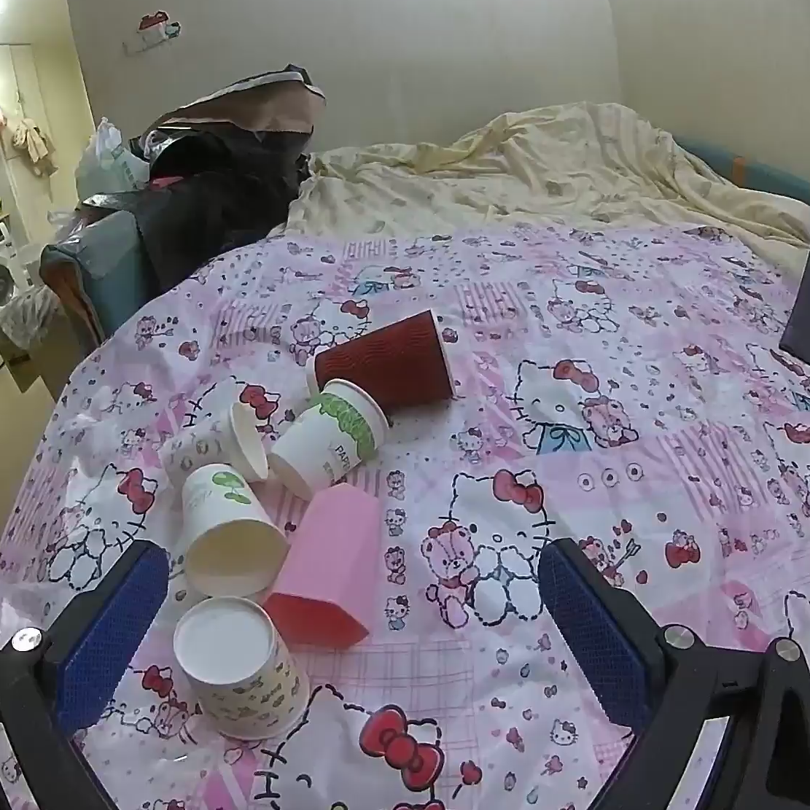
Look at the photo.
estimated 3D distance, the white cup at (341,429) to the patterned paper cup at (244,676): 200 mm
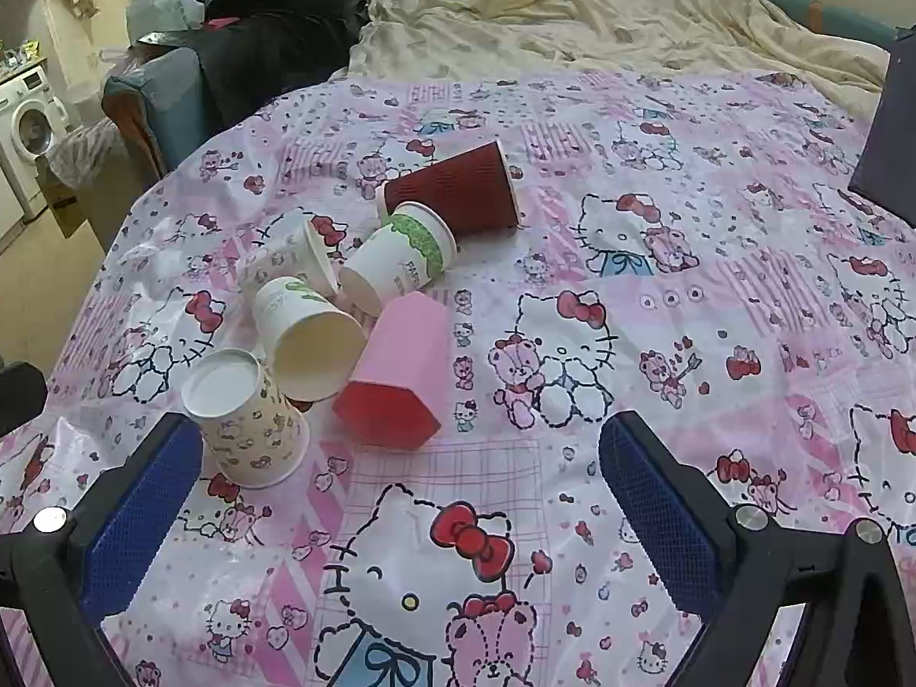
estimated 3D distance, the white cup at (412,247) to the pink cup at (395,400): 147 mm
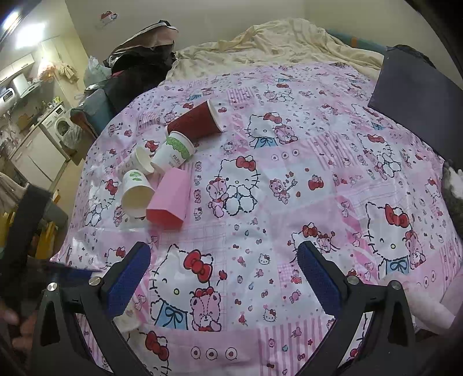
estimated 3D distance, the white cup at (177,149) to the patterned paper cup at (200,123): 82 mm
